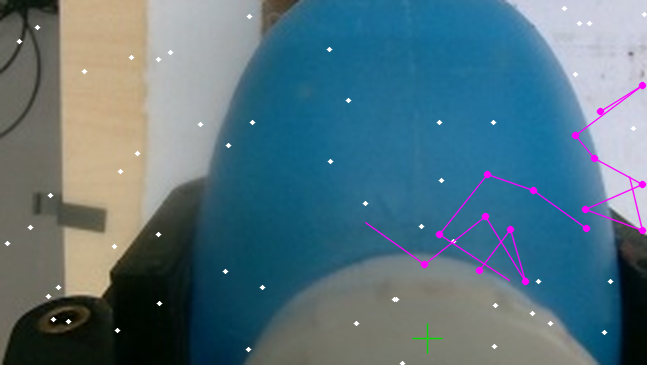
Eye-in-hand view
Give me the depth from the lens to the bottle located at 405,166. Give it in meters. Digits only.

0.070

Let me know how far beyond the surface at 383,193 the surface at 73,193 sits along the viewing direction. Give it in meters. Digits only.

0.410

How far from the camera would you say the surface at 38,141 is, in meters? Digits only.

1.197

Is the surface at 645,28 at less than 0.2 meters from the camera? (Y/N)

N

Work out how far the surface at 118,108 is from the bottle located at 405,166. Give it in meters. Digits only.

0.437

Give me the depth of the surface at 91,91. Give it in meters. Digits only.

0.464

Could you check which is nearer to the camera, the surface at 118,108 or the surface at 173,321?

surface at 173,321

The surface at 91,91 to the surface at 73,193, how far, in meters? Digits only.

0.092

